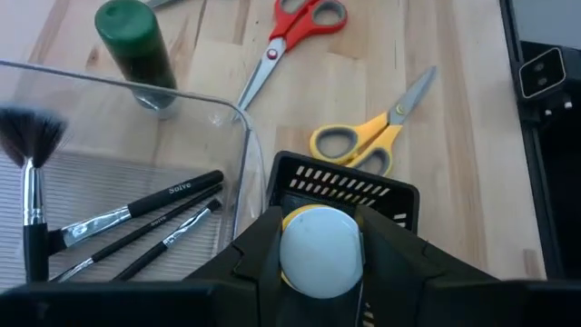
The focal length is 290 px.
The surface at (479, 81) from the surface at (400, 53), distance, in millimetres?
100
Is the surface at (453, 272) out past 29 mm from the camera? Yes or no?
yes
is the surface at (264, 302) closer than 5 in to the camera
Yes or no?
yes
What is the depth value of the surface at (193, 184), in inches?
9.2
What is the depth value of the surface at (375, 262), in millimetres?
83
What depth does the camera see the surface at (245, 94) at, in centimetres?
27.6
